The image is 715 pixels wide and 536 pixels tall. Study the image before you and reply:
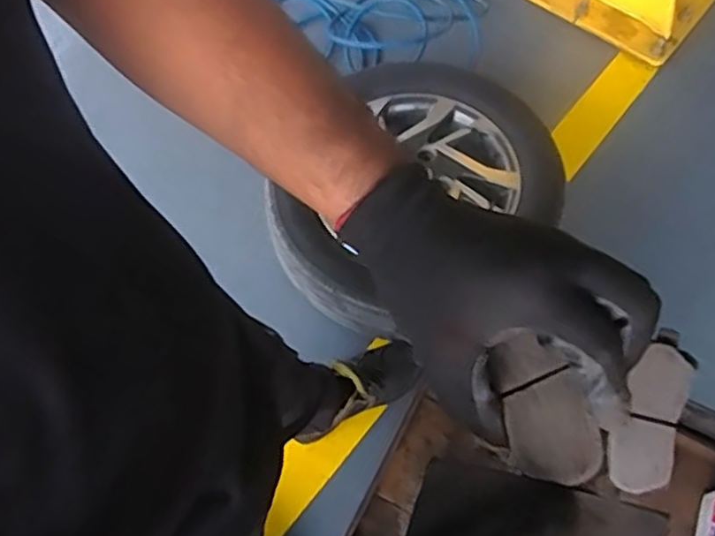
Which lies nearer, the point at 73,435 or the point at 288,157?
the point at 73,435

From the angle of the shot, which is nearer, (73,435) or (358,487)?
(73,435)

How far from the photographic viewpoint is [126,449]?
1.101ft

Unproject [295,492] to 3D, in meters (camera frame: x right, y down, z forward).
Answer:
(-0.113, 0.412, 1.264)

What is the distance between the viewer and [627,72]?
1827mm

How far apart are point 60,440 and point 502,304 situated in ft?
0.66

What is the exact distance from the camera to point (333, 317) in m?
1.40

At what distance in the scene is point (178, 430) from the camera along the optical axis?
1.234ft

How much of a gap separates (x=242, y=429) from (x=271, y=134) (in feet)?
0.83

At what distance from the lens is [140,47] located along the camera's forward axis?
357 mm

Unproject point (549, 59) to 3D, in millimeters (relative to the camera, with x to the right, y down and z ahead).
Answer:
(518, -563, 1887)

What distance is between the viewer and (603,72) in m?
1.84

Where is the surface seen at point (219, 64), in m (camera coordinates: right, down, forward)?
(-0.068, -0.101, 0.346)

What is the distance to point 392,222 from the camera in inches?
13.37

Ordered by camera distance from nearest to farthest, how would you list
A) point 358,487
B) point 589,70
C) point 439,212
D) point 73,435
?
point 73,435, point 439,212, point 358,487, point 589,70

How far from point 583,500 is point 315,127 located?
0.22 meters

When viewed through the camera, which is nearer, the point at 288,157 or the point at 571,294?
the point at 571,294

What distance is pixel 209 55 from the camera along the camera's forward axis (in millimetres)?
345

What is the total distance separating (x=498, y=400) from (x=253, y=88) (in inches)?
7.82

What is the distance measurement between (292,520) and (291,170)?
3.342ft

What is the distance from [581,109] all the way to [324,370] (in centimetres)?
109.0

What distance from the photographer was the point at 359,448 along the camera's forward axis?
1297mm

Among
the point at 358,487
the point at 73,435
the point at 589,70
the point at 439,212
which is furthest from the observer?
the point at 589,70
